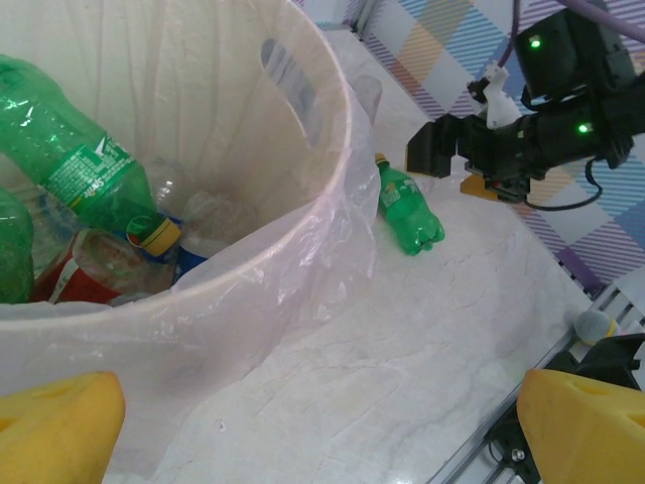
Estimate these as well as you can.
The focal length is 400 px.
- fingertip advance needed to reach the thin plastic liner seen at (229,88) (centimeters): 26
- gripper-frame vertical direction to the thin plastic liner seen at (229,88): up
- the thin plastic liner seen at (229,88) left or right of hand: left
